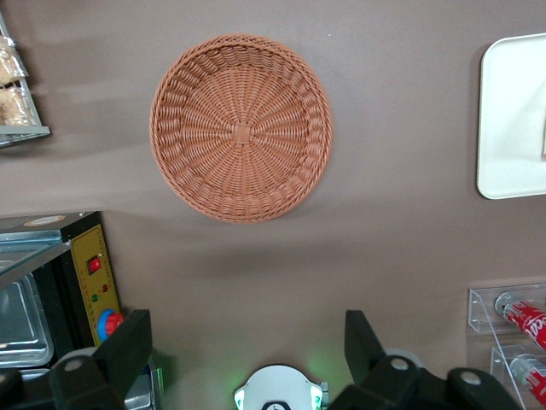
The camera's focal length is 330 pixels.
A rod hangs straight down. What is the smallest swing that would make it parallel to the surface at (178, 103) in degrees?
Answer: 39 deg
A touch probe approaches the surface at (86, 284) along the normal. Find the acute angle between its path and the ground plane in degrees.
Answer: 1 deg
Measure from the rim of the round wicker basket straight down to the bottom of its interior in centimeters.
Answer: 4.2 centimetres
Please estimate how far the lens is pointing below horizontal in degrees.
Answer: 76 deg
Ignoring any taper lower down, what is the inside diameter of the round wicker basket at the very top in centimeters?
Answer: 27.4 centimetres
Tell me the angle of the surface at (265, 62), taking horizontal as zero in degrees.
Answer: 59 deg
